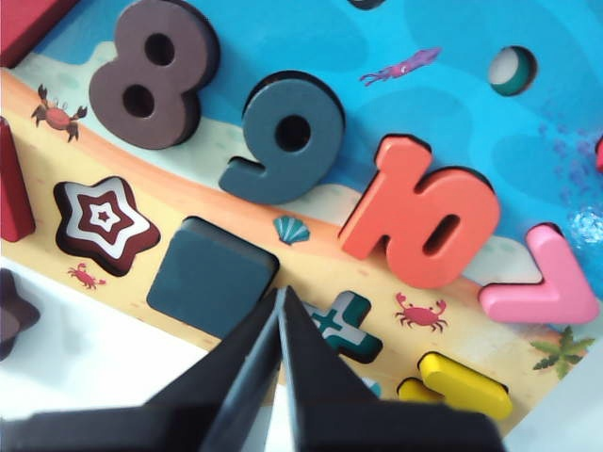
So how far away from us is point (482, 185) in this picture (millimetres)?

124

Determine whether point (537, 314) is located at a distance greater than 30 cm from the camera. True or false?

False

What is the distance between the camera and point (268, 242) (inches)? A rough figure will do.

6

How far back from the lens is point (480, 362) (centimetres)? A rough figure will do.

16

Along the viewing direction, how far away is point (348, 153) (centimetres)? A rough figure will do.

13

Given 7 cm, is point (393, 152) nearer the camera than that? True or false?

False

